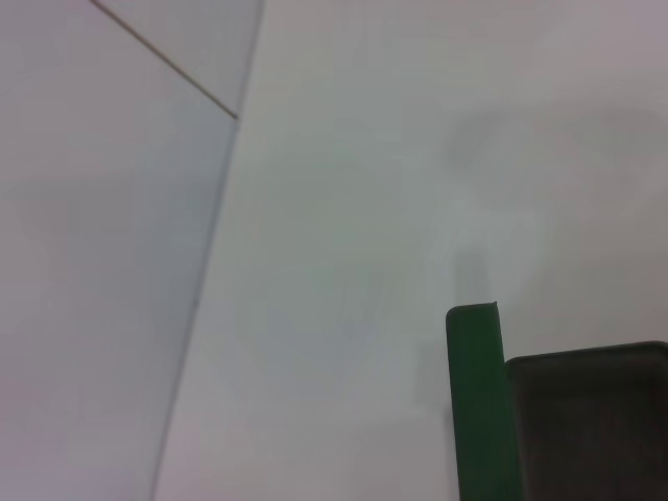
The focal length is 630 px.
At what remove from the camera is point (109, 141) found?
1.245ft

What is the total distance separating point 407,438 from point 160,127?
246mm

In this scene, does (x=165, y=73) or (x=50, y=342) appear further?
(x=165, y=73)

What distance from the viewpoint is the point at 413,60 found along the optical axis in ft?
1.373

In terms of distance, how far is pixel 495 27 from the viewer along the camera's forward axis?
1.293 feet

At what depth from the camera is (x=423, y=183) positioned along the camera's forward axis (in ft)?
1.245

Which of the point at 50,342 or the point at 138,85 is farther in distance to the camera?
the point at 138,85

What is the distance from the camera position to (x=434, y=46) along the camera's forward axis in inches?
16.28

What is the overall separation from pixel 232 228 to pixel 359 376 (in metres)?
0.152

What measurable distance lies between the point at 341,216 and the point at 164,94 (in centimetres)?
14.1

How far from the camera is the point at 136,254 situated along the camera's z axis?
1.286 feet

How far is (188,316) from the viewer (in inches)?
16.75

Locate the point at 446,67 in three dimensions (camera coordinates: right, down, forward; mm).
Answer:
(75, -117, 402)

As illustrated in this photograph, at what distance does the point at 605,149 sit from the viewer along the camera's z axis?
0.330 m

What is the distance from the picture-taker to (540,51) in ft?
1.218

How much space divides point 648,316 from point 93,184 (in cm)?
29.9

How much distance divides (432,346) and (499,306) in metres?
0.041

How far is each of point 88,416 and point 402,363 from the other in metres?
0.179

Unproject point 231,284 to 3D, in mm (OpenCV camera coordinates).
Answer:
(-65, 21, 429)

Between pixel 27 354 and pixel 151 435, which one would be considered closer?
pixel 27 354

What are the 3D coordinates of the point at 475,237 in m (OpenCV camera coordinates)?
(0.081, -0.009, 0.349)
